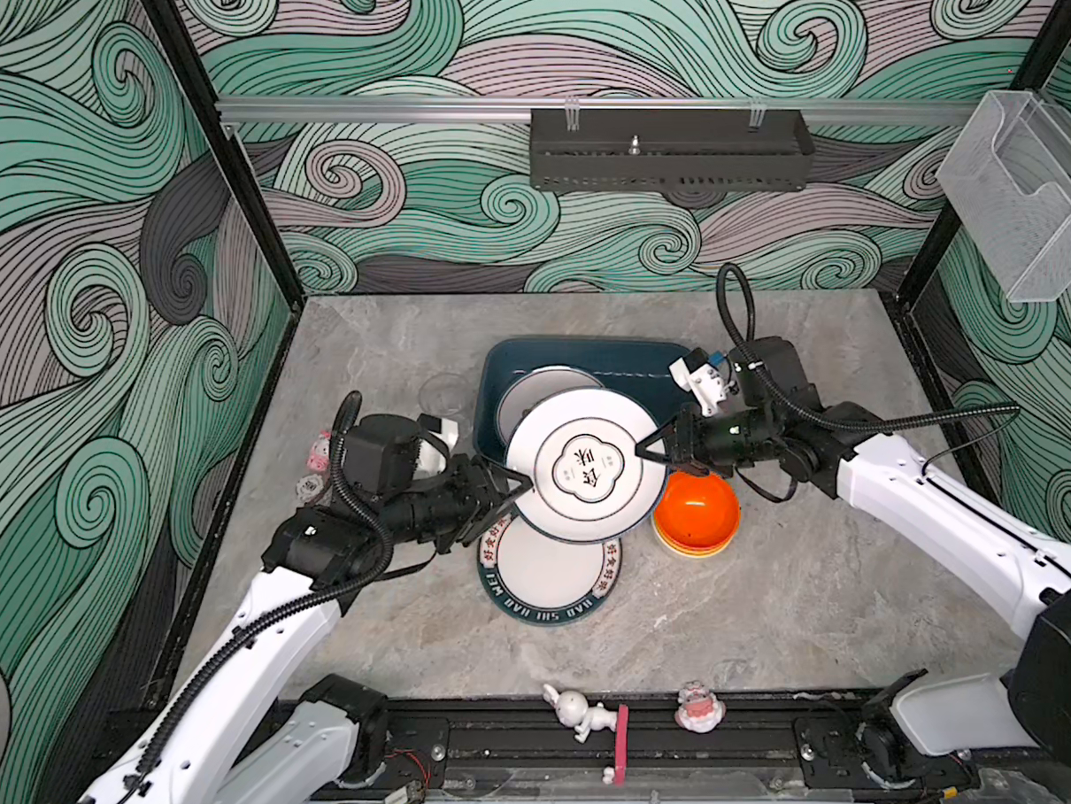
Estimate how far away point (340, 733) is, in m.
0.612
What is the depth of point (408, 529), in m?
0.621
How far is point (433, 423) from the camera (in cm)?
74.2
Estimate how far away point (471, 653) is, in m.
0.828
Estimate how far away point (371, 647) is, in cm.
82.9
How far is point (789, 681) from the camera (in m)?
0.807
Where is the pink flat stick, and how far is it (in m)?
(622, 712), 0.742 m
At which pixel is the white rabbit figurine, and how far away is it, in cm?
(573, 708), 75.2 cm
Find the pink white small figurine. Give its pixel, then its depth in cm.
(699, 709), 74.7 cm
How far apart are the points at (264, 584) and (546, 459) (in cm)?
36.3
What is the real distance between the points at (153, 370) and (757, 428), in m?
0.787
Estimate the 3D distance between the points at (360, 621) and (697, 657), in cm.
44.5
